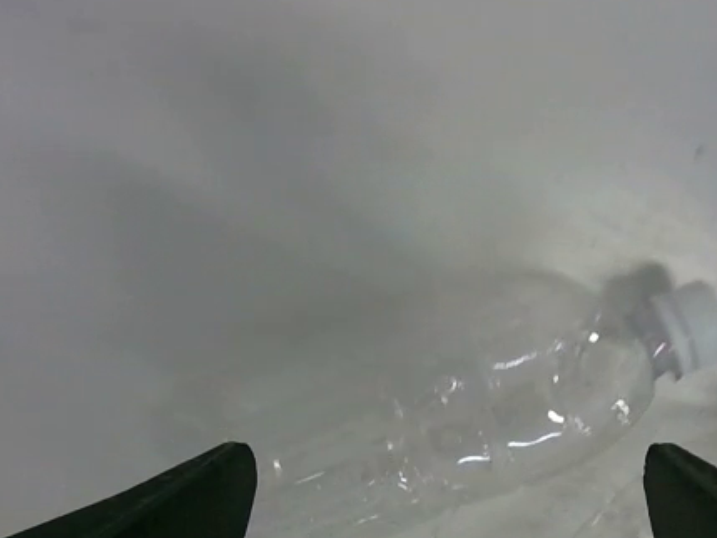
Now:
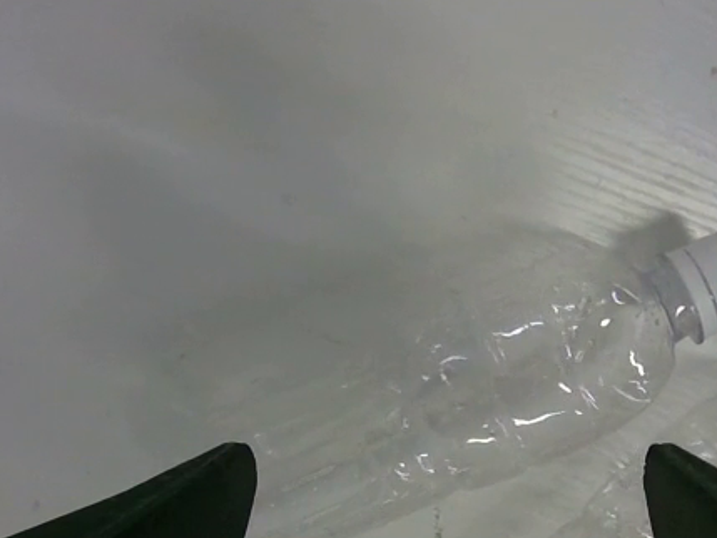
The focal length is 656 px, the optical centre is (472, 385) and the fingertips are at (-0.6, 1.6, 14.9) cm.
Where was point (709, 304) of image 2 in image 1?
[687, 344]
